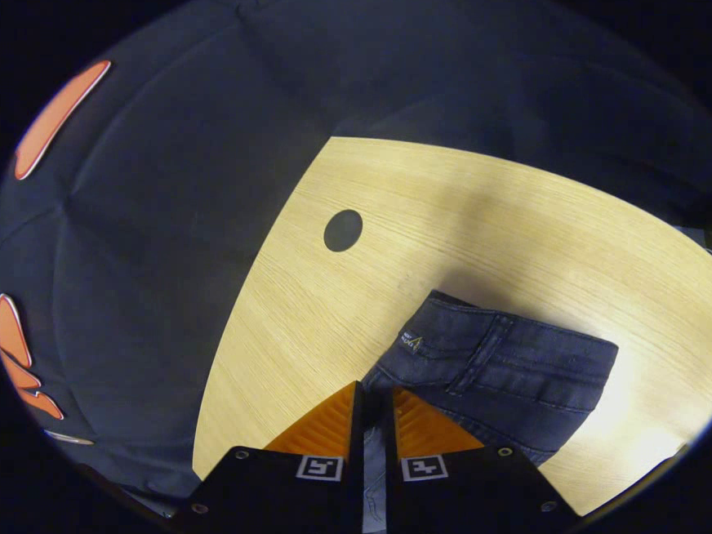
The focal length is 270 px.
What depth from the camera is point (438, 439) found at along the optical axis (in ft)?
0.237

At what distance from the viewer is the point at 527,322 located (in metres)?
0.150

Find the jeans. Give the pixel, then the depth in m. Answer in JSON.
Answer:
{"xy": [497, 372], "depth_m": 0.145}

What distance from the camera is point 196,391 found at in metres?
0.376

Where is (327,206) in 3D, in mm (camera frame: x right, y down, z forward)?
(-39, -92, 337)

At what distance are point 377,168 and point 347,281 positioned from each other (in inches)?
6.47

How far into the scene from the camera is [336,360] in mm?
253

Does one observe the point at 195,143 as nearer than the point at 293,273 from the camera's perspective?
Yes

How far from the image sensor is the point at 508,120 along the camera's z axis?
39.8cm

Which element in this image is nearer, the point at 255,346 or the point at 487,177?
the point at 487,177

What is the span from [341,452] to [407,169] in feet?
0.976

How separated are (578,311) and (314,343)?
0.857 feet

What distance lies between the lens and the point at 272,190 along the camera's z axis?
0.352m

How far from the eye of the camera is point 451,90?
369 mm

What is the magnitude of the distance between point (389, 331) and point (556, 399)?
15.9 cm

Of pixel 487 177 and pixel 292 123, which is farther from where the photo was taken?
pixel 292 123

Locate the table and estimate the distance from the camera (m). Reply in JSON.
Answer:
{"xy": [497, 213], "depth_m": 0.203}

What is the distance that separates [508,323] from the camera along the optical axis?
0.155 m

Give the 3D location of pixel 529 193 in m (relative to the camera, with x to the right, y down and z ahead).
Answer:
(0.155, -0.077, 0.189)
